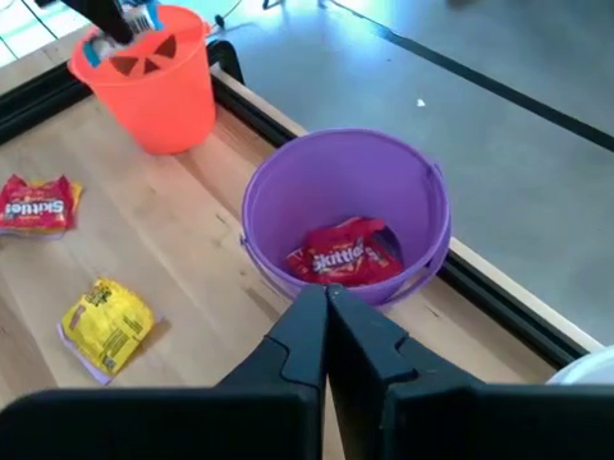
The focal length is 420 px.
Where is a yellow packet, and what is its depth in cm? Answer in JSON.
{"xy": [104, 327], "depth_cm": 37.0}
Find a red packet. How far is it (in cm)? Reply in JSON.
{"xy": [346, 256], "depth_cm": 37.1}
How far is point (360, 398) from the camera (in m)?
0.072
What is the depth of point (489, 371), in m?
0.332
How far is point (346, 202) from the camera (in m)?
0.390
